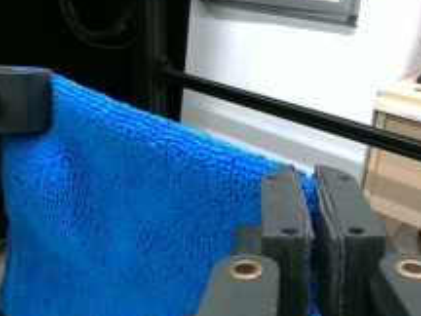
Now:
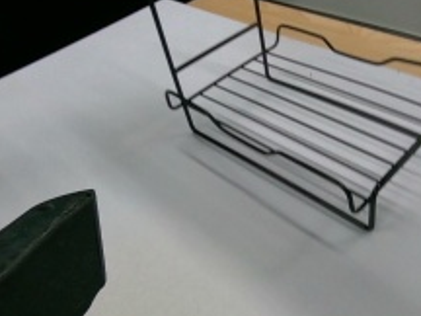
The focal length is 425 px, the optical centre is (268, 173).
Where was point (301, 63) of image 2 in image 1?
out of view
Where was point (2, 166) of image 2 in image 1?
out of view
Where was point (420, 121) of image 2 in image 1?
out of view
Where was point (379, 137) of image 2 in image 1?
out of view
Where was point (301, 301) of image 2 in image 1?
out of view
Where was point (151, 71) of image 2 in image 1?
out of view
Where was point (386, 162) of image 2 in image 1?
out of view
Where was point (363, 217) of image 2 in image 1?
out of view
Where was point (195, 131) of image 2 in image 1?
out of view
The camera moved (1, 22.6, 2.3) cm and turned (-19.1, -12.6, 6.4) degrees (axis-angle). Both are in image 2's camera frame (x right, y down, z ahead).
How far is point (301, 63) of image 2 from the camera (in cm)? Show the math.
Match in image 1: out of view, so can't triangulate
Estimated depth ≈ 46.0 cm
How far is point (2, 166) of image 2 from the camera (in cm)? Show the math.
Match in image 1: out of view, so can't triangulate
Estimated depth ≈ 40.0 cm
